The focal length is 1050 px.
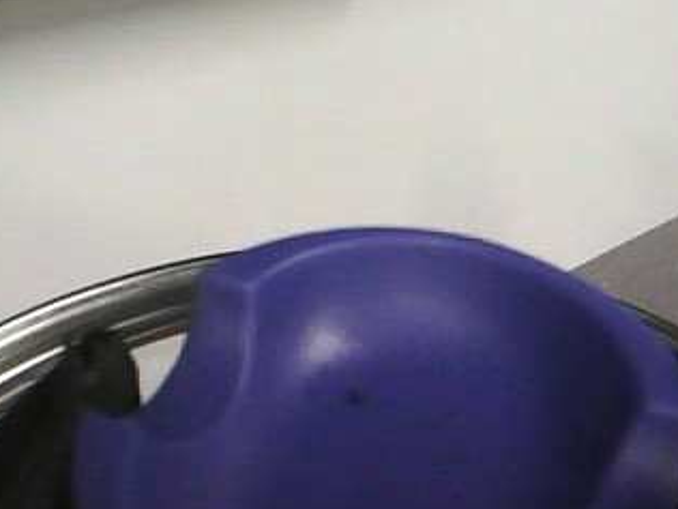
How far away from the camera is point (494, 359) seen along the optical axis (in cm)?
11.3

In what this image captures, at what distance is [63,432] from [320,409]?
0.026 m

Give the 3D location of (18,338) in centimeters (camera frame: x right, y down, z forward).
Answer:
(-5.2, 1.3, 18.0)

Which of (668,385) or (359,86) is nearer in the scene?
(668,385)

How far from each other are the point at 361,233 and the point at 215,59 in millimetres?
423

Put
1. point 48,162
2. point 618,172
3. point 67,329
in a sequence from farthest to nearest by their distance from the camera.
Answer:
point 618,172 > point 48,162 > point 67,329

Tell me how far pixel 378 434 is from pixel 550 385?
0.060 feet

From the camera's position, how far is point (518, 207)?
2.326 feet

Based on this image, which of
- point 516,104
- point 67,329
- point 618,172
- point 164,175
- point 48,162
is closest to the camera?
point 67,329

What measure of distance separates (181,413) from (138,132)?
0.428 m

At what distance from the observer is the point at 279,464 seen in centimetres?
10.2

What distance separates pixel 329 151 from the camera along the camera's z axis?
1.945ft

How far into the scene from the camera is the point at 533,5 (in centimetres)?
65.2

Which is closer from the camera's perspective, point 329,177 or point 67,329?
point 67,329

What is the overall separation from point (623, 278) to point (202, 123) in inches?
14.18

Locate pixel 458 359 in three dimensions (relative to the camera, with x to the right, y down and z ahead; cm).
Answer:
(1.3, 1.1, 11.3)

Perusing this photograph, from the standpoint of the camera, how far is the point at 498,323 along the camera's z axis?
0.378ft

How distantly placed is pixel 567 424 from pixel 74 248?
438mm

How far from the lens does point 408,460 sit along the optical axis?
105mm

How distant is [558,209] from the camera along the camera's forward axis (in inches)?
29.03

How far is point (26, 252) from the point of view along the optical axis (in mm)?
504

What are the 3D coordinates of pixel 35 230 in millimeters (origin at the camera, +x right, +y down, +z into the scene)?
(-140, -12, 503)

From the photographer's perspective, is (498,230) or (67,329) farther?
(498,230)
